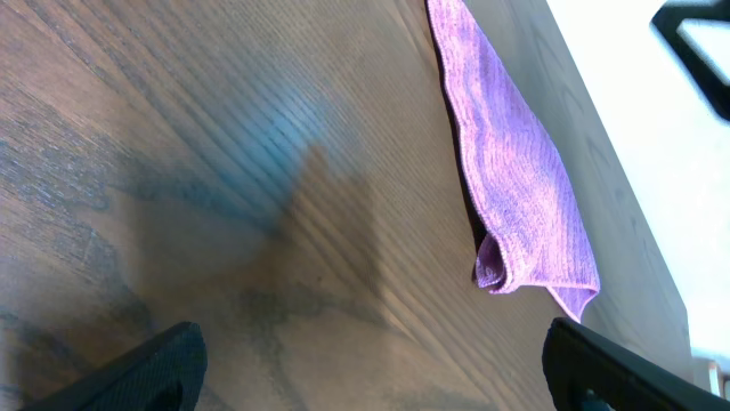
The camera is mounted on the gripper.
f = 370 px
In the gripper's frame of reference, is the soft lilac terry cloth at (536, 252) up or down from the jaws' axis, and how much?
4.0 in down
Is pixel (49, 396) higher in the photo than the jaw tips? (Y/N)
N
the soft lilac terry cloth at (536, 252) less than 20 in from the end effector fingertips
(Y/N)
Y
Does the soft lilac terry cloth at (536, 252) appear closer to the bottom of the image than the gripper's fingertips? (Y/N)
N
